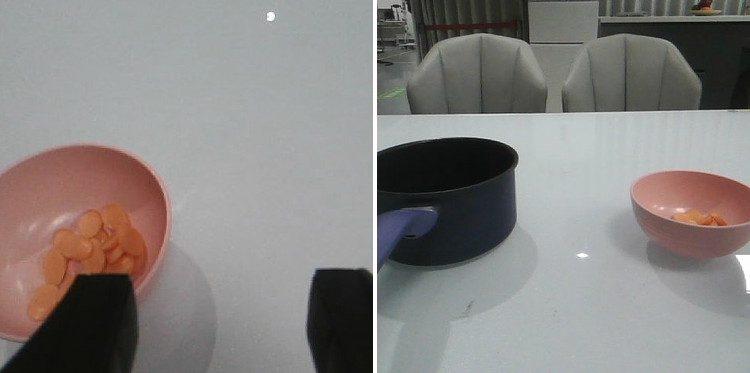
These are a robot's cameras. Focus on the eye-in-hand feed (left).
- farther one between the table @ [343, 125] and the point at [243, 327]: The table @ [343, 125]
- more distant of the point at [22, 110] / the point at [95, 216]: The point at [22, 110]
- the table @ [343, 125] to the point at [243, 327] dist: 19 cm
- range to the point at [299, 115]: 41 cm
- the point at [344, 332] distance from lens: 10 cm
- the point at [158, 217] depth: 33 cm
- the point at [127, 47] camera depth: 49 cm
